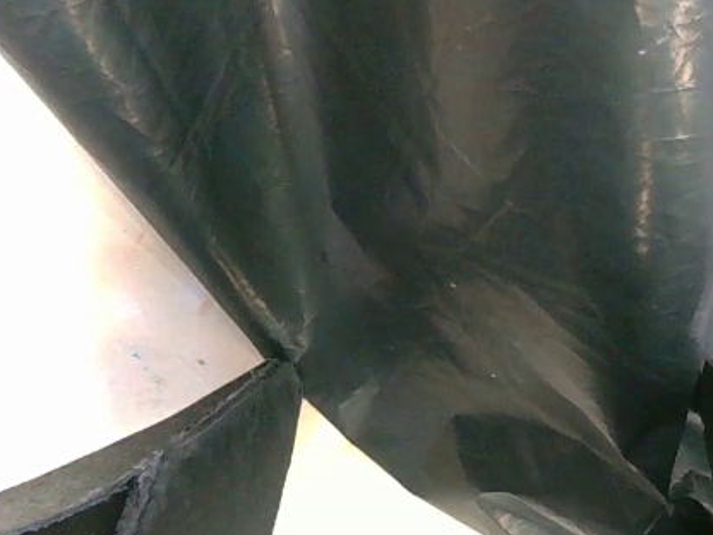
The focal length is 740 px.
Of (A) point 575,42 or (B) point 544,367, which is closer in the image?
(A) point 575,42

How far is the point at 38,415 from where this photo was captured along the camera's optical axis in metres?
0.146

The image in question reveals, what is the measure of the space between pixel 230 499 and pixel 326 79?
6.9 centimetres

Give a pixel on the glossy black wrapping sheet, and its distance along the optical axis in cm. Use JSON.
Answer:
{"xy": [513, 131], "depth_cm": 10.5}

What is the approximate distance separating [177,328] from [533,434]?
72mm

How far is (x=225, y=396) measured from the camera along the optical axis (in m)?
0.126

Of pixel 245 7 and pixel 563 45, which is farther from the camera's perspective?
pixel 245 7

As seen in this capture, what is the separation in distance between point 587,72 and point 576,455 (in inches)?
2.77

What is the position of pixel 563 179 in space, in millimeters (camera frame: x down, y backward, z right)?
(-13, -104, 30)

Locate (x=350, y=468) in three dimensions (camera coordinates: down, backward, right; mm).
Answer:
(45, -166, -1)

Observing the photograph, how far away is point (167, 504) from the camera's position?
0.097 metres

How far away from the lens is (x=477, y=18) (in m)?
0.100

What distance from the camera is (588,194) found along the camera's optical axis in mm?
103

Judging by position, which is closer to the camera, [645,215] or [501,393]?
[645,215]

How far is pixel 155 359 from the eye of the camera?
0.499 ft

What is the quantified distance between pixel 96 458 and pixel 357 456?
0.074 m

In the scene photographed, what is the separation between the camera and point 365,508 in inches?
6.60

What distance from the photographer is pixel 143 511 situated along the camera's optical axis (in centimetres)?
9.2
